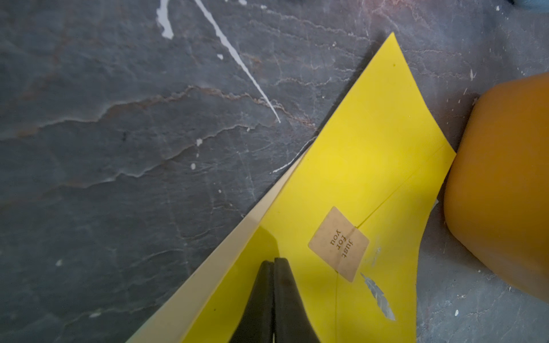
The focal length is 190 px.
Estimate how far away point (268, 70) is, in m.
0.091
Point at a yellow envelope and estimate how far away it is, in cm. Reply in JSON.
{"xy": [374, 166], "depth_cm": 12.6}
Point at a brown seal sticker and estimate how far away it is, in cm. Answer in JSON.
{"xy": [338, 243], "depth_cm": 11.6}
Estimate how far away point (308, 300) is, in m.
0.108
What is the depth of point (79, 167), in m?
0.065
